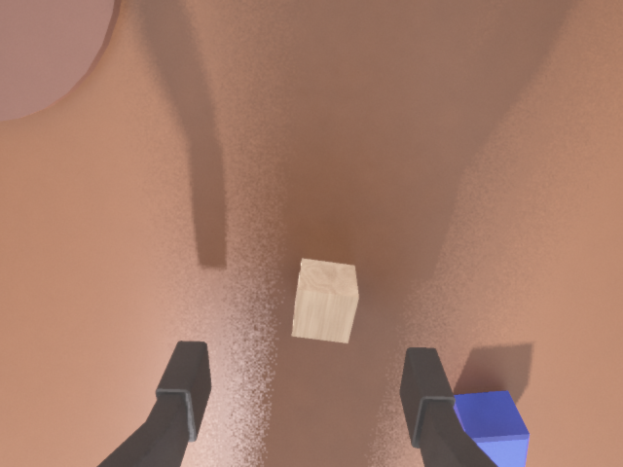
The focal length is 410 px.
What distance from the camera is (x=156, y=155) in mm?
128

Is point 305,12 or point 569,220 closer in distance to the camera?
point 305,12

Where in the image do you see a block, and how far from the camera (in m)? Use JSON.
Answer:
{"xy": [325, 301], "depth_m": 0.129}

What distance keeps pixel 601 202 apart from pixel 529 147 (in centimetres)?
3.3

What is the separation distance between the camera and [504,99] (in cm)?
11.8

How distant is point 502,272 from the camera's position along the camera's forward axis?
14.5 cm

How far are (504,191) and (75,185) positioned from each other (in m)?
0.139

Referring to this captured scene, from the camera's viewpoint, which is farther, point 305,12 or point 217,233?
point 217,233

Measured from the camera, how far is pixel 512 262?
143 mm

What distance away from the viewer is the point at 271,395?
0.176m

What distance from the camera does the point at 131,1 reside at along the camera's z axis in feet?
0.357

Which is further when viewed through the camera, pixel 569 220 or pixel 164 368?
pixel 164 368

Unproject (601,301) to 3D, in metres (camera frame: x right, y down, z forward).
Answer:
(0.106, 0.025, 0.149)

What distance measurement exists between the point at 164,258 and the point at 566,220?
0.137 meters

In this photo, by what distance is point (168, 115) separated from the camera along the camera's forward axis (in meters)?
0.122

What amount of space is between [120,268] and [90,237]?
0.048 ft

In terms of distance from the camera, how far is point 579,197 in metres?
0.131

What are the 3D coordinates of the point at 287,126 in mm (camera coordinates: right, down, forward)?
(-7, -32, 123)
